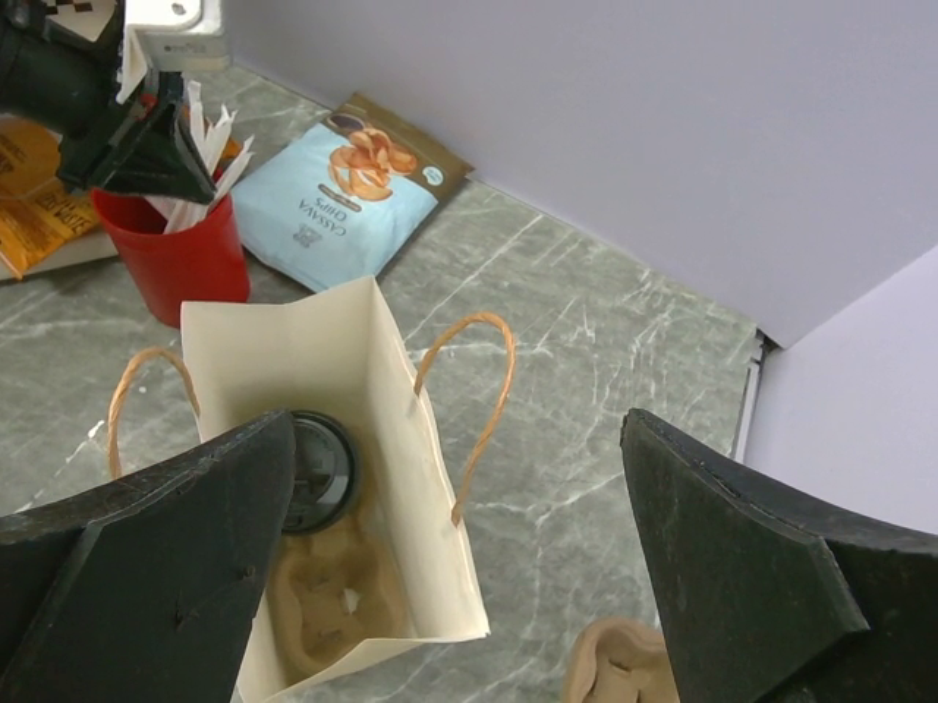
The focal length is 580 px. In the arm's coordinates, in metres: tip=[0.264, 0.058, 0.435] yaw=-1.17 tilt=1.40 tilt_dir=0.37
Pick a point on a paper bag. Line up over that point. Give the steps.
Paper bag: pixel (327, 352)
Where the gripper would land: (384, 595)
Error right in the image: about -0.058 m
Error up in the image: about 0.132 m
Image right, in the arm's axes = (cos(yaw), sin(yaw)) = (cos(-1.17), sin(-1.17)) = (0.390, -0.921)
Image up, in the arm's axes = (-sin(yaw), cos(yaw)) = (0.921, 0.390)
Move = error right * image right + error up * image up = -0.058 * (0.390, -0.921) + 0.132 * (0.921, 0.390) = (0.099, 0.105) m
New position = tip + move = (0.264, 0.058) + (0.099, 0.105) = (0.363, 0.163) m
Length of the move = sqrt(0.099^2 + 0.105^2) = 0.144 m
Lined up already (within 0.02 m)? 0.144 >= 0.02, so no
